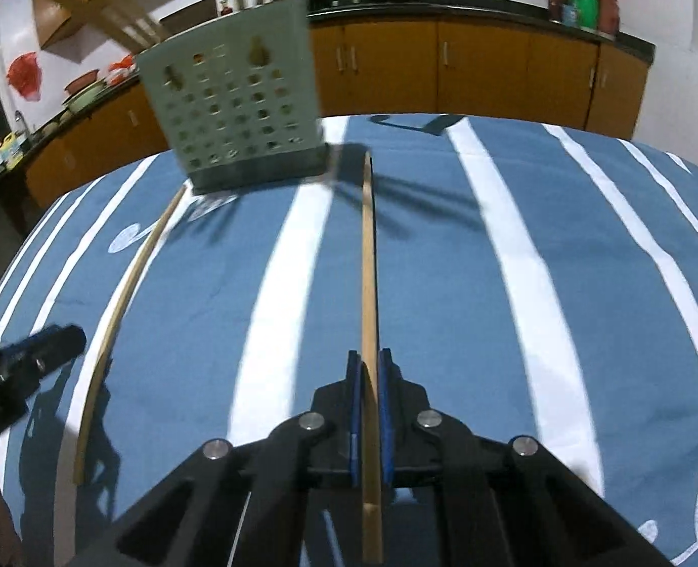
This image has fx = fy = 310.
Please tell me the depth of the spot at column 475, row 227 as seen from the camera.
(a) 0.181 m
(b) 0.108 m
(c) 0.301 m
a
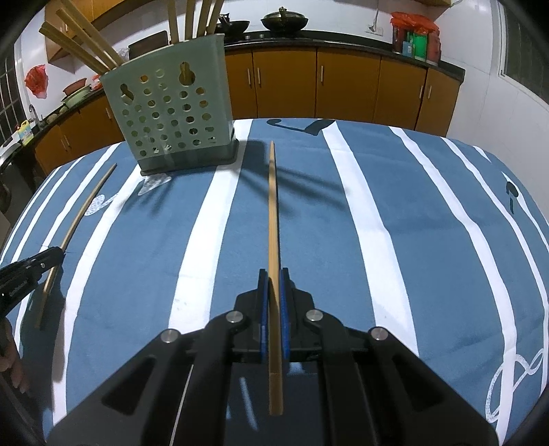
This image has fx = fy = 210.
Please tell me the depth of the spot at column 427, row 270 as seen from the camera.
(a) 0.090 m
(b) 0.129 m
b
